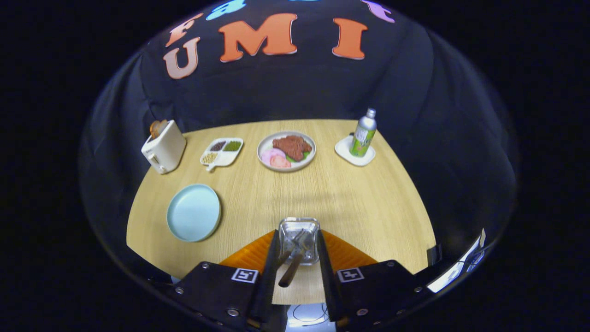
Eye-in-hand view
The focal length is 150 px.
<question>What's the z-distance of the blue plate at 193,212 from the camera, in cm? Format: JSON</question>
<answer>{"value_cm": 37.3}</answer>
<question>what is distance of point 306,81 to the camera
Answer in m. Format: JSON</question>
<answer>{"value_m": 0.578}</answer>
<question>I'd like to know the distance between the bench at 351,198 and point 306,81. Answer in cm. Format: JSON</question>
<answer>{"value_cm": 60.2}</answer>
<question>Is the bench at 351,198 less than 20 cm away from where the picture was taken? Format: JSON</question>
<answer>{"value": false}</answer>
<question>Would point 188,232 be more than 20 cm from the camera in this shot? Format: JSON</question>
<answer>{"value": true}</answer>
